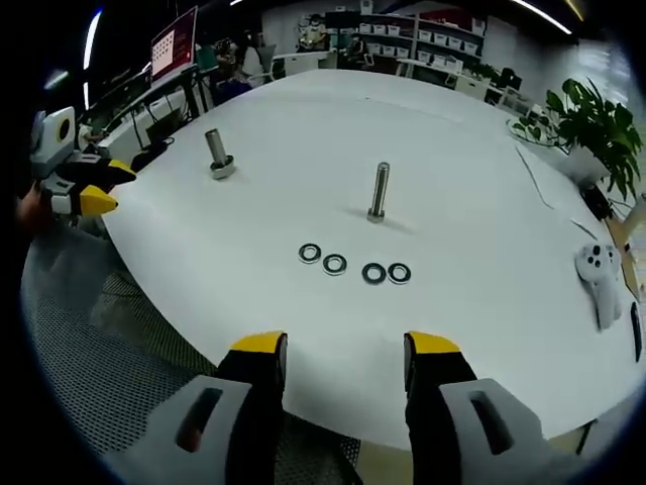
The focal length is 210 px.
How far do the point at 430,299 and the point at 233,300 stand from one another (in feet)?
0.519

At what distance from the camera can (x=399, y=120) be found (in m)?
0.368

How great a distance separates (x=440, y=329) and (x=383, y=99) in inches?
21.72

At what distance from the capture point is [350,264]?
0.574 feet

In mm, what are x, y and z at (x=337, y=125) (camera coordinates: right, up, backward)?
(1, 205, -342)

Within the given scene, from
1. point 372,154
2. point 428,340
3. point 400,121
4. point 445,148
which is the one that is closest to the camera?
point 428,340

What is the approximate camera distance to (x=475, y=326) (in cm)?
13.6

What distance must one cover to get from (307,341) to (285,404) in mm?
51

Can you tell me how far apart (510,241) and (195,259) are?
34.0 centimetres

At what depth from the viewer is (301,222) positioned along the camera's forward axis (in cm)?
20.3

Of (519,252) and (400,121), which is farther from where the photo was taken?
(400,121)

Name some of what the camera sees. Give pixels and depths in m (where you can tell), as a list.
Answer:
- chair [111,354]
- white desk [485,231]: 0.194 m
- thicker bolt [216,155]: 0.232 m
- upright threaded stud [380,192]: 0.178 m

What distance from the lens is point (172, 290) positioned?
15.6cm

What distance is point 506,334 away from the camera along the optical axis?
0.416ft

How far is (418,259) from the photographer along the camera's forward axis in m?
0.176

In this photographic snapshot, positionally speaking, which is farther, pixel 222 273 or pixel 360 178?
pixel 360 178

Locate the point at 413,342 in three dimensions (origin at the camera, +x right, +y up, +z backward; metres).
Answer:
(0.034, -0.045, -0.083)

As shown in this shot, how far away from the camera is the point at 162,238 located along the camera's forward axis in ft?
0.638
